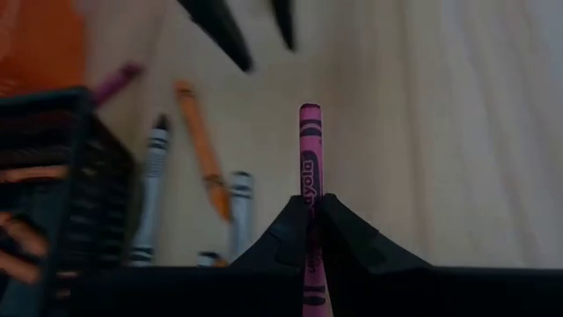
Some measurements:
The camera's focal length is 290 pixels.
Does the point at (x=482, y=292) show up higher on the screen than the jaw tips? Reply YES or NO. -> NO
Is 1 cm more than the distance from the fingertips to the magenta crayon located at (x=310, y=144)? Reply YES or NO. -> NO
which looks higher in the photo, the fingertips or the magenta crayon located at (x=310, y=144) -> the magenta crayon located at (x=310, y=144)
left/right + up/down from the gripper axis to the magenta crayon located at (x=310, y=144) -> 0.1 cm to the left, 2.4 cm up
